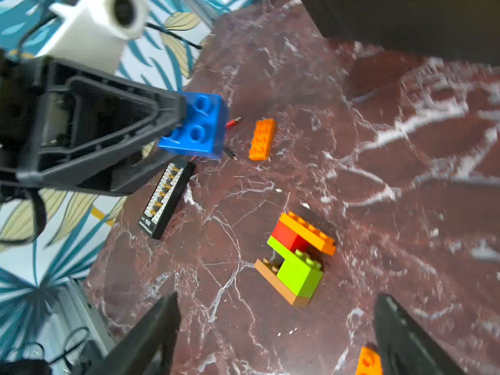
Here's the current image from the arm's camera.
Which side of the lego located at column 197, row 138 needs a block so the orange brick located at column 323, row 242 can't slide sideways into it, right or left, from the camera's view?
=> right
To set a block down between the orange brick located at column 323, row 242 and the lego located at column 197, row 138 in the image, which side of the lego located at column 197, row 138 should it go on, left or right?
=> right
With a dark bar growing down from the image's top, would the orange brick located at column 323, row 242 stay uncovered longer than the lego located at column 197, row 138?
=> yes
If detections are sorted by top-left-origin y in descending order, which comes first, the lego located at column 197, row 138 or the orange brick located at column 323, row 242?
=> the orange brick
Someone ordered these by distance from the lens, farthest first: the orange brick located at column 323, row 242, then the lego located at column 197, row 138. Is that correct or wrong?
=> correct
